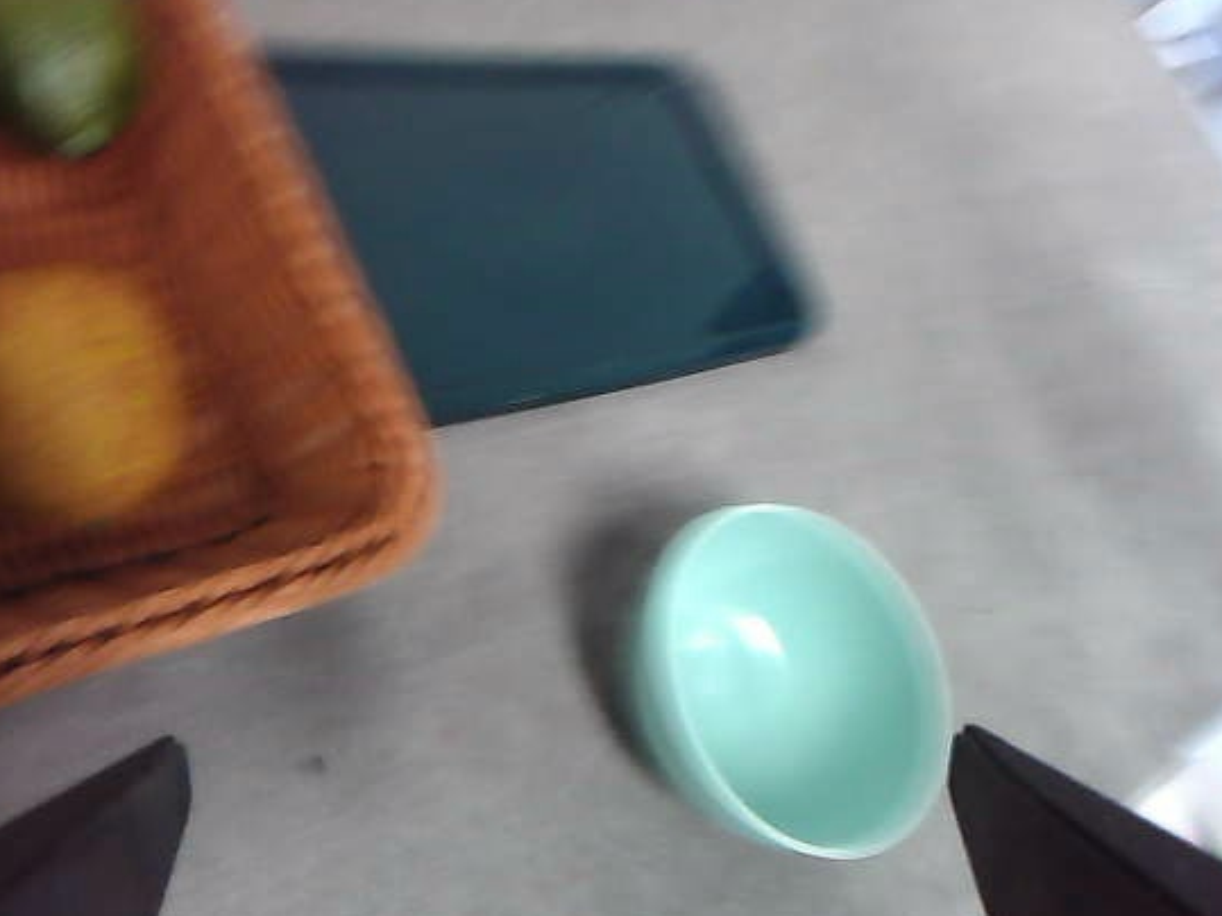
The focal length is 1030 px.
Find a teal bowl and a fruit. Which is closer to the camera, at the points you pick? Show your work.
Teal bowl: at (787, 683), depth ≈ 40.0 cm
Fruit: at (62, 366), depth ≈ 26.1 cm
Compare the depths: 26.1 < 40.0
Closer: fruit
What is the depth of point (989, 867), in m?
0.112
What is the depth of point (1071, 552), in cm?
53.4
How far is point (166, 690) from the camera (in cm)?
29.9
